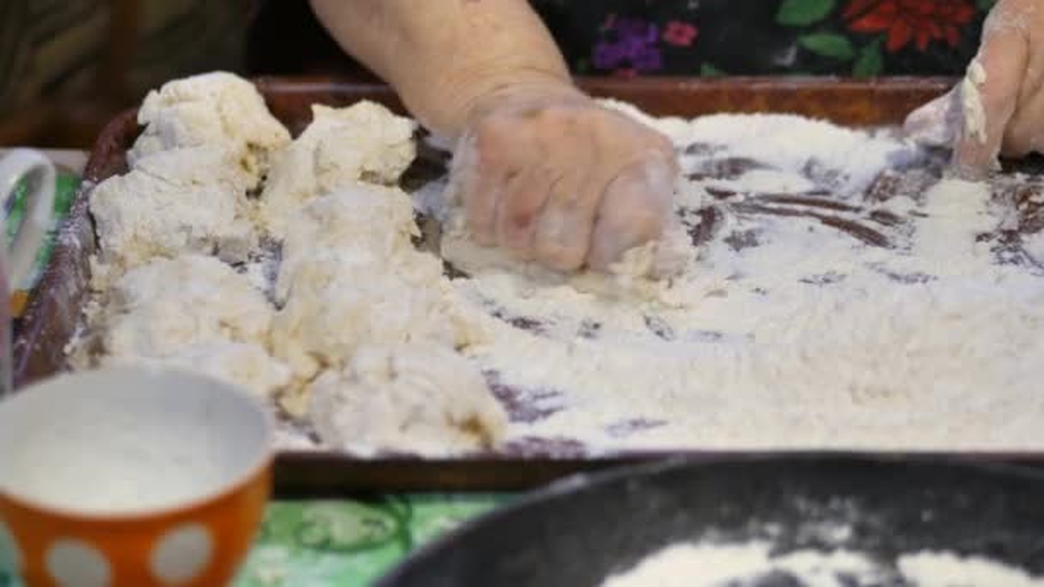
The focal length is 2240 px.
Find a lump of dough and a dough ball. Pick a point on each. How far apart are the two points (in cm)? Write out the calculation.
Lump of dough: pixel (361, 309), depth: about 94.9 cm
Dough ball: pixel (407, 404), depth: about 88.9 cm
Gap in the image plane: about 4.3 cm
Depth gap = 94.9 - 88.9 = 6.0 cm
Straight-line distance = sqrt(gap in the image plane^2 + depth gap^2) = sqrt(4.3^2 + 6.0^2) = 7.4 cm
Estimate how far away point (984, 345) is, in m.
0.986
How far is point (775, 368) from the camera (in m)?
0.968
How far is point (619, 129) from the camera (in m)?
1.052
